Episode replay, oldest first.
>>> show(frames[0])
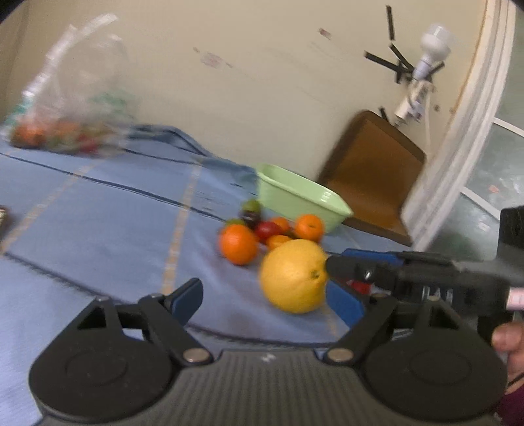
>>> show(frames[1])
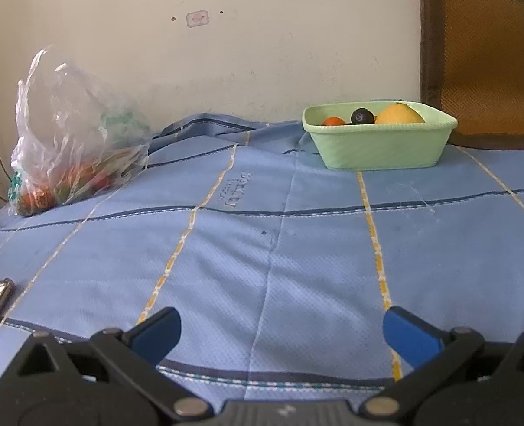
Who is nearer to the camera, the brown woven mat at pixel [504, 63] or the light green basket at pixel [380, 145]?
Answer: The light green basket.
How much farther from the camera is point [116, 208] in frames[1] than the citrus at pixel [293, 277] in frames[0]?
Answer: 6.8 inches.
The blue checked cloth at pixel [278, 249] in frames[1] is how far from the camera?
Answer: 9.3 inches.
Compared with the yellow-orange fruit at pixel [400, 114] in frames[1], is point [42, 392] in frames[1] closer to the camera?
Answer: Yes.
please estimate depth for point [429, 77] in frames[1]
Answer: 17.1 inches.
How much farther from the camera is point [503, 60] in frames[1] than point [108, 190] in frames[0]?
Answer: 5.9 inches.
